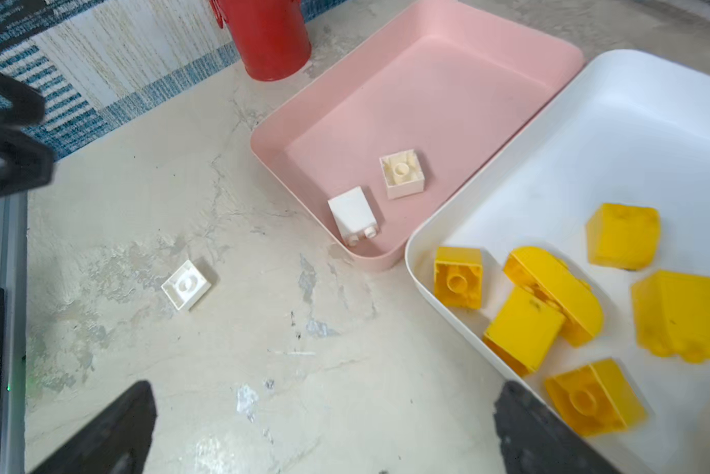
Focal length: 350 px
The left-right offset of the red cup near (258, 2) with respect to the end effector is 67 millimeters left.
The left-right offset of the white tray near (652, 134) with respect to the end effector is 277 millimeters right.
The left-right offset of the cream-white cube near (402, 167) with respect to the end effector is 70 millimeters right.
The up/down offset of the white tray near (652, 134) from the tool axis, in the gripper's frame, is 9 millimeters up.
Projected onto the approach axis, the distance from the fingertips to the cream-white cube near (402, 167) comes to 226 millimeters.
Depth-wise, along the approach, the red cup near (258, 2) lies in front of the fingers by 357 millimeters.
